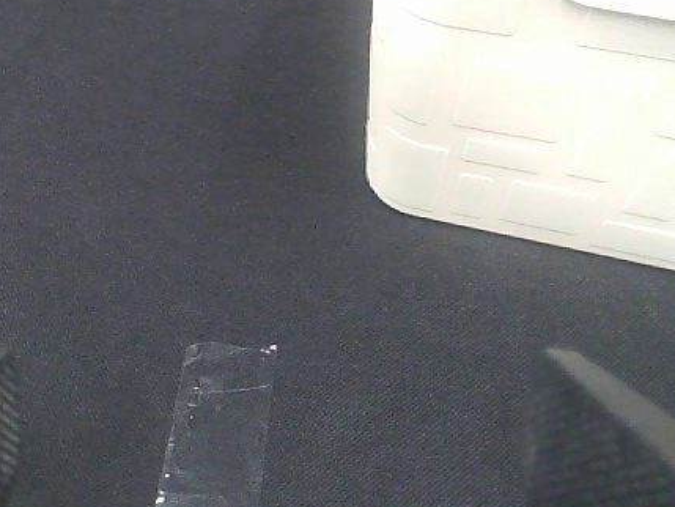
Must the jaws be moved left so they line up with the white bin at (575, 40)? (yes/no) No
In this camera frame, is the white bin at (575, 40) above or below where the gripper is pointing, i.e. should it move up or down? Up
Along the gripper's pointing direction, how far is the fingertip plane from the white bin at (575, 40)? 20.2 centimeters
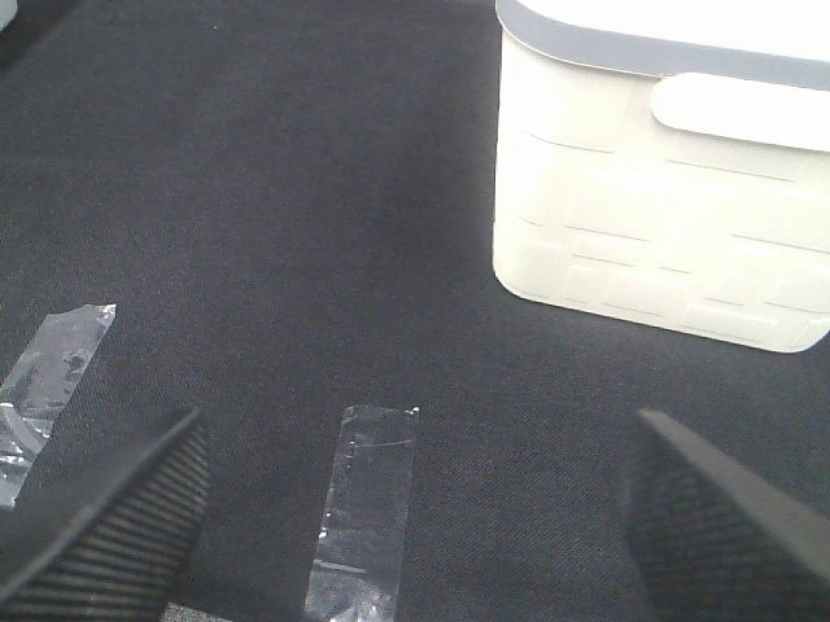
Must the jaws be moved left so they line up with the white bin at (664, 162)? (yes/no) No
In this camera frame, is the white bin at (664, 162) above or below where the gripper is pointing, i.e. should it move up or down? Up
Along the gripper's pointing direction, how far is the fingertip plane from the white bin at (664, 162)? 20.3 centimeters
